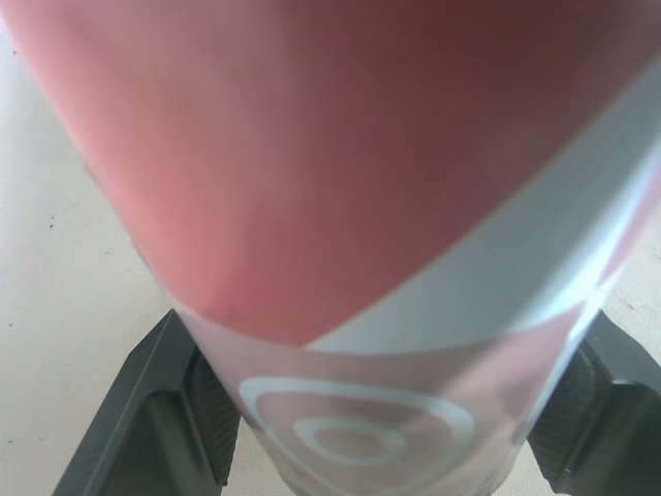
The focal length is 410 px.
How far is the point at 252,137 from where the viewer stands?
43 mm

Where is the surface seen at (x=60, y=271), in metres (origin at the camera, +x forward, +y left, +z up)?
(0.121, 0.082, -0.007)

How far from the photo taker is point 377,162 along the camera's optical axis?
1.67 inches

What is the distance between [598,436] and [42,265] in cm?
14.5

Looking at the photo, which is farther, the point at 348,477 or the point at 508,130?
the point at 348,477

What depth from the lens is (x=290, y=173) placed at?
0.143ft

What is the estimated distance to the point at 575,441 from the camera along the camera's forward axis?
63 mm

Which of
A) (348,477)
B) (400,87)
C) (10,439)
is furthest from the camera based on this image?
(10,439)

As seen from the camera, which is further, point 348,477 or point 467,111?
point 348,477

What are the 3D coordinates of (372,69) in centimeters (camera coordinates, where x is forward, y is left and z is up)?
(4.0, -0.4, 1.8)

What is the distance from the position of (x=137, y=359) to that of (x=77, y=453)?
0.047 feet

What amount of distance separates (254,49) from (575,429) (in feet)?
0.232

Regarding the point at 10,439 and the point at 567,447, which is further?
the point at 10,439

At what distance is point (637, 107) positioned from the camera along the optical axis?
0.043 meters

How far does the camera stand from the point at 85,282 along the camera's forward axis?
11.9 centimetres

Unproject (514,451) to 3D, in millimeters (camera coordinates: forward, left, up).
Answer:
(73, -33, -37)

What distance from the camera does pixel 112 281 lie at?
0.119m

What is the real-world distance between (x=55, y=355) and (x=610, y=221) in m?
0.131

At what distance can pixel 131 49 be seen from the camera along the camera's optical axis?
0.046 meters

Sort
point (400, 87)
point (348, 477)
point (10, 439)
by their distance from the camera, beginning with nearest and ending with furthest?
point (400, 87) < point (348, 477) < point (10, 439)

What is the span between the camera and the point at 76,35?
0.167 ft

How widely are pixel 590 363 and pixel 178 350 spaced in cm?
6.3

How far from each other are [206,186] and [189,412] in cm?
3.7
